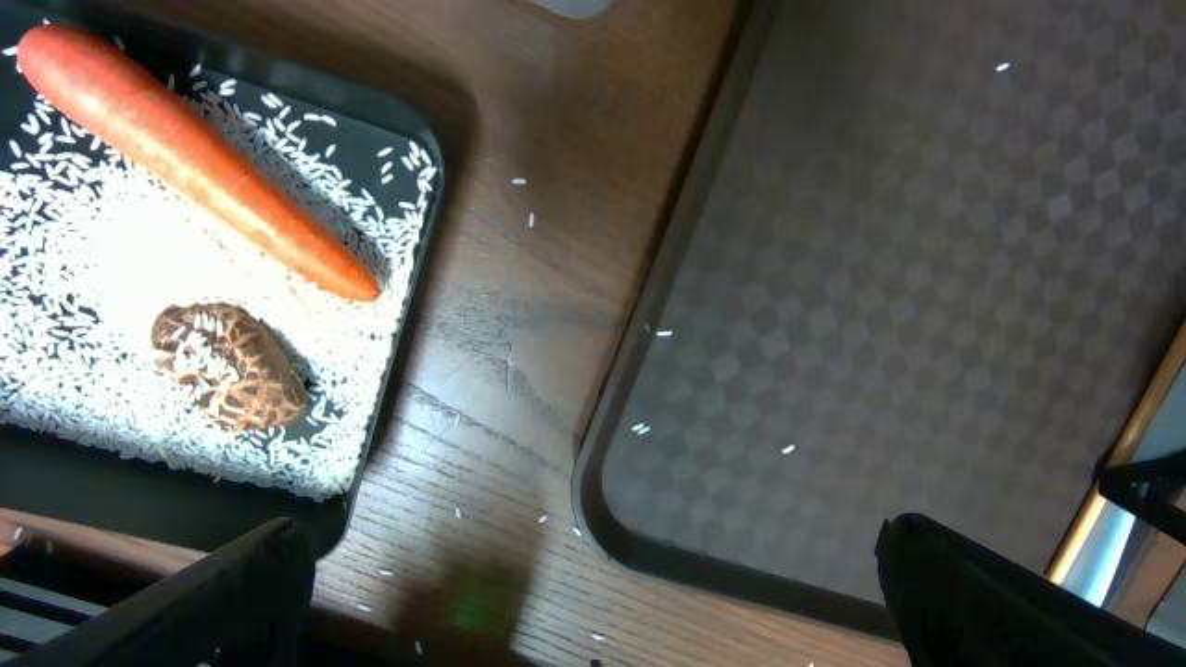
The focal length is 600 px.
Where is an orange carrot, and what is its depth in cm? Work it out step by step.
Pixel: (104, 91)
Edge pixels: (182, 191), (220, 138)
Apparent size = sqrt((220 - 182)^2 + (191 - 138)^2) = 65 px
Actual size: about 2.4 cm
Depth = focal length * actual size / apparent size = 600 * 2.4 / 65 = 22.2 cm
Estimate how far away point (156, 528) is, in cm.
24.4
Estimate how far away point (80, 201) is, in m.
0.23
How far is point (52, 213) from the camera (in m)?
0.23
